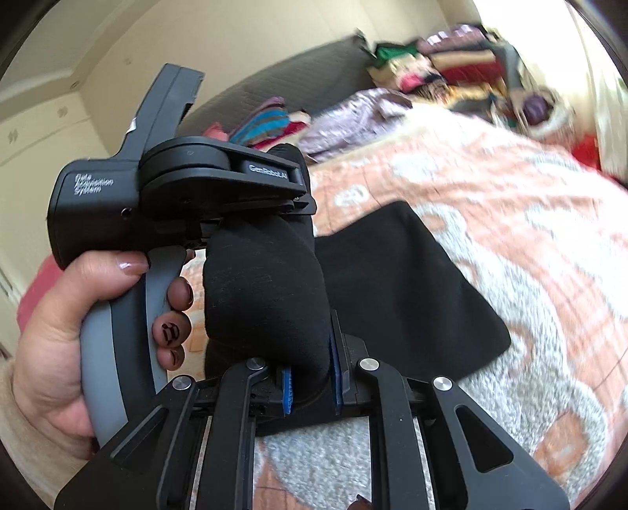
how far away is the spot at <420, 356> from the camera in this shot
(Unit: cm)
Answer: 15.0 centimeters
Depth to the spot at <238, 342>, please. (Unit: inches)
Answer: 3.1 inches
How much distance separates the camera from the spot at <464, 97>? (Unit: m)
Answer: 1.012 meters
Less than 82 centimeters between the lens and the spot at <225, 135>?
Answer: No
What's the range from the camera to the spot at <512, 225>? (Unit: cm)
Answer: 19.6 centimeters
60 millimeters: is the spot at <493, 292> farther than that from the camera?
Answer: Yes
